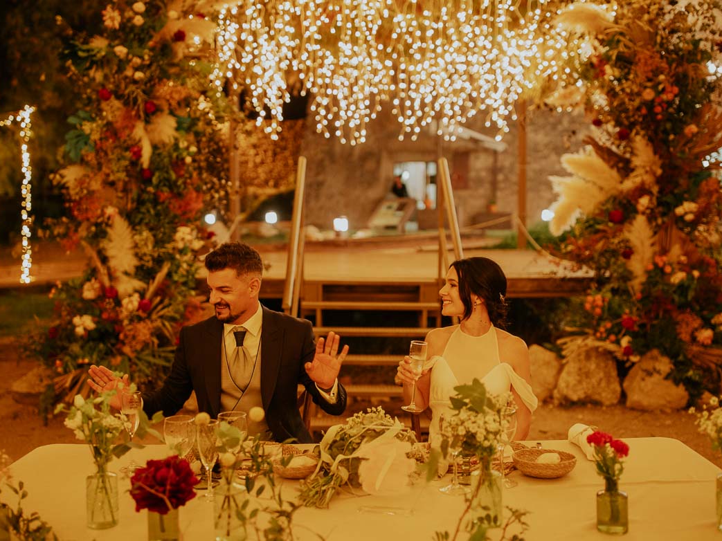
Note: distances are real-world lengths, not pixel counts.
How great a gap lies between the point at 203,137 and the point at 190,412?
218 centimetres

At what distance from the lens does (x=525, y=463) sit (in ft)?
8.15

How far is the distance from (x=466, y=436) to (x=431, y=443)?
0.58 meters

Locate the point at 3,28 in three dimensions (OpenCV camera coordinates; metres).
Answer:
(-4.63, -3.13, 10.91)

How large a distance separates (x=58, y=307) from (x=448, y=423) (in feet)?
15.9

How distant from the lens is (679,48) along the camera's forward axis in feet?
20.9

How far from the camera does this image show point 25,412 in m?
6.67

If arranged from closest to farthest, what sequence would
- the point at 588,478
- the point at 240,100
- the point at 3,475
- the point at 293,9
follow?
the point at 3,475 → the point at 588,478 → the point at 293,9 → the point at 240,100

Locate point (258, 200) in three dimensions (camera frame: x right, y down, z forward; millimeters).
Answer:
(-2132, -1448, 17597)

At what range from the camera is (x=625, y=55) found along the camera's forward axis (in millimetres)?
6484

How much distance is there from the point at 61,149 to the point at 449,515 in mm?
5004

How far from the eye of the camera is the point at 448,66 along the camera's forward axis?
8974mm

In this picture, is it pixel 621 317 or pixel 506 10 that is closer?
pixel 621 317

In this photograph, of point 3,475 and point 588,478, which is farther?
point 588,478

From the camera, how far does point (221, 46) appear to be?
25.3 feet

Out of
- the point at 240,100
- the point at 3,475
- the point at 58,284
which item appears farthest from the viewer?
the point at 240,100

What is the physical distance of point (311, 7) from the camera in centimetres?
746

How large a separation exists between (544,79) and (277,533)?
6499 millimetres

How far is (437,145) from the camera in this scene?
1645cm

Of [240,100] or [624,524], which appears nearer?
[624,524]

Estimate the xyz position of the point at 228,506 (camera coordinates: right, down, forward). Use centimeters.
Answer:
(-30, 53, 190)

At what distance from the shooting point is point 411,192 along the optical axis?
17.0m

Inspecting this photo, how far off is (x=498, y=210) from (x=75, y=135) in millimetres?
11281
